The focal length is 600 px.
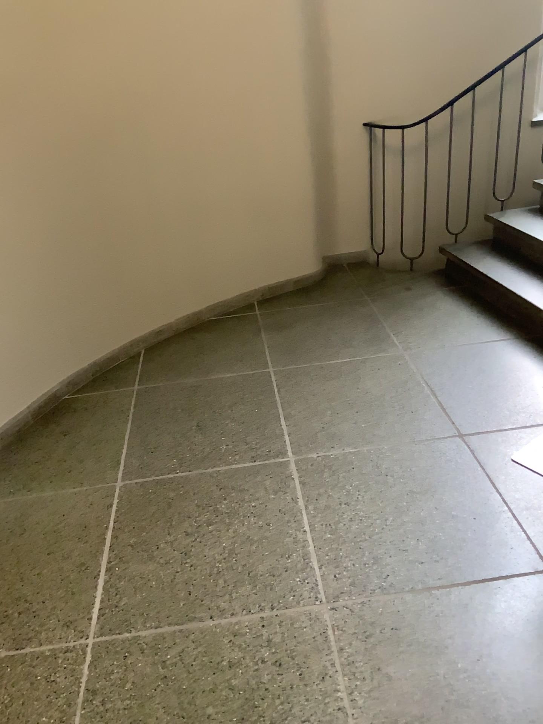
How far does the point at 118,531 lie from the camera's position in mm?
2074

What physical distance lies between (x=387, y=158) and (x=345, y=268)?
2.54 ft

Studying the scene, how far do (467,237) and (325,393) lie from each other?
2.08 m

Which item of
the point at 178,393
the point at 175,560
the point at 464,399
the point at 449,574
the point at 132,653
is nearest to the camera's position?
the point at 132,653

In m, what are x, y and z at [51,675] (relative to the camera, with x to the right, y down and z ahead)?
(-0.59, 0.87, 1.62)

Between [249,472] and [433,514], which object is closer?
[433,514]

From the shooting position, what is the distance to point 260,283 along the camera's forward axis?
12.5ft

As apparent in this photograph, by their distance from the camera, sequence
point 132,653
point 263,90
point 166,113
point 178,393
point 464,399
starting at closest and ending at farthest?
point 132,653 → point 464,399 → point 178,393 → point 166,113 → point 263,90

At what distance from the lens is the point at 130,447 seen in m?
2.52

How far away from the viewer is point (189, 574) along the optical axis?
74.1 inches

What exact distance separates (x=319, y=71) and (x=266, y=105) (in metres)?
0.54

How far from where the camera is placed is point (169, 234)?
3301 mm

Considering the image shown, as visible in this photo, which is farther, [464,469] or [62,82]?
[62,82]

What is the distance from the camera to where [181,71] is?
120 inches

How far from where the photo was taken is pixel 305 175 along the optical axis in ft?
12.2

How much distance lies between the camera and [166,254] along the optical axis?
3328 mm

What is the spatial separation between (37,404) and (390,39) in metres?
2.94

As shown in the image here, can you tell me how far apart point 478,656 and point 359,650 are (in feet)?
1.00

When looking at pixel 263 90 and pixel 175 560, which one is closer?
pixel 175 560

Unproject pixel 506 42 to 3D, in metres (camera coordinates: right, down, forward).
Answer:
(1.47, -1.94, 3.74)

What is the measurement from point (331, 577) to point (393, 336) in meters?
1.65

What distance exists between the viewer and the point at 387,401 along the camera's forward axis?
2.65 meters

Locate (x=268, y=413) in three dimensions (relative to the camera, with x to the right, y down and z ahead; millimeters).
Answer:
(-7, 260, 2654)
